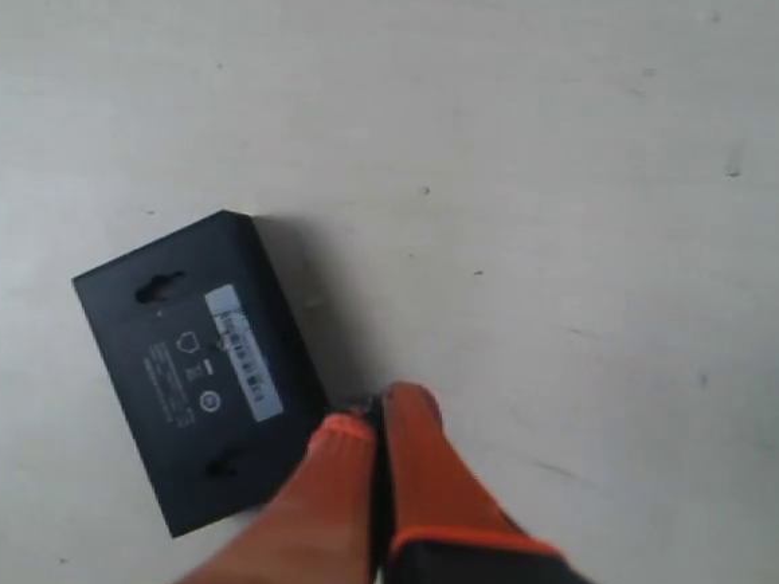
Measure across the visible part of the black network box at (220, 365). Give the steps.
True span ≈ 5.5 cm
Opposite edges: (121, 405), (298, 334)
Apparent span = √((298 - 121)² + (405 - 334)²) = 191 px
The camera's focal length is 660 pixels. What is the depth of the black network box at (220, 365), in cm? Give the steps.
Depth = focal length × true span / apparent span = 660 × 5.5 / 191 = 19.0 cm
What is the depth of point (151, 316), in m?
0.194
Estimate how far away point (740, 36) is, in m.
0.194
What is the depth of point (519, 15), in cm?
20.3
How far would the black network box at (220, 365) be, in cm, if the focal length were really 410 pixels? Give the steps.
Depth = focal length × true span / apparent span = 410 × 5.5 / 191 = 11.8 cm
